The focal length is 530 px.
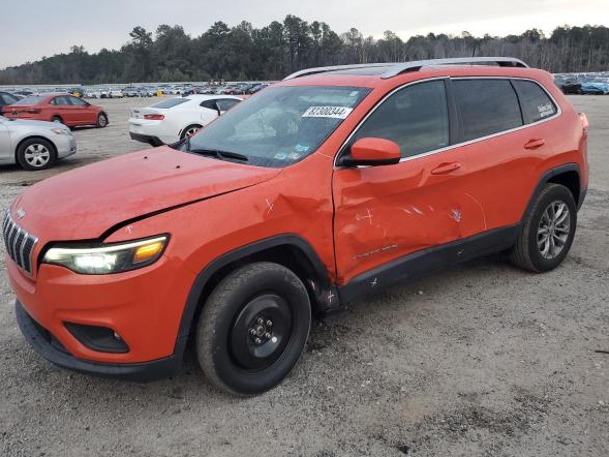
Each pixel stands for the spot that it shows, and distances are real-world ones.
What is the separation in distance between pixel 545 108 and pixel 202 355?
3.51 metres

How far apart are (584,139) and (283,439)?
3.82m

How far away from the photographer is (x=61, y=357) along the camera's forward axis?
2.61 metres

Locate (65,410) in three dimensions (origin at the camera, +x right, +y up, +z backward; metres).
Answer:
(-1.31, -1.00, -2.87)

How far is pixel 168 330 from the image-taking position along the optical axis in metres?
2.55

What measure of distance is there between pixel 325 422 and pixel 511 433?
3.04 feet

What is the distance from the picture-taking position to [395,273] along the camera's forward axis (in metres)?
3.41

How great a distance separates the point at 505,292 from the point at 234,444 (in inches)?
105

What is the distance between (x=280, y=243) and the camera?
2.84 m

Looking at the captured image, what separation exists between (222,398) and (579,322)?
2564 mm

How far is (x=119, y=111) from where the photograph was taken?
3627 centimetres

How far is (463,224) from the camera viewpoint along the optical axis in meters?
3.79

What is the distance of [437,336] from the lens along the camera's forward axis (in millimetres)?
3604

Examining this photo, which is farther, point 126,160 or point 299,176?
point 126,160

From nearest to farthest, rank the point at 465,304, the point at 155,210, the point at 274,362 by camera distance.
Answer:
1. the point at 155,210
2. the point at 274,362
3. the point at 465,304

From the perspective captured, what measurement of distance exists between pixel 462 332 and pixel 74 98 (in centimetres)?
1959

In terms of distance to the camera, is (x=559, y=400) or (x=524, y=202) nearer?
(x=559, y=400)

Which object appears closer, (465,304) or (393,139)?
(393,139)

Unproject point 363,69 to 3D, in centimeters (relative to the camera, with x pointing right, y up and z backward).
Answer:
(43, 117, -389)

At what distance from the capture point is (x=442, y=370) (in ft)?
10.4

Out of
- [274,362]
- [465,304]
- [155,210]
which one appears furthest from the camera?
[465,304]

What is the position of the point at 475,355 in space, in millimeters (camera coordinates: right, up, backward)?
(1083, -804, -3352)

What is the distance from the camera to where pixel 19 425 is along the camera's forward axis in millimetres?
2763
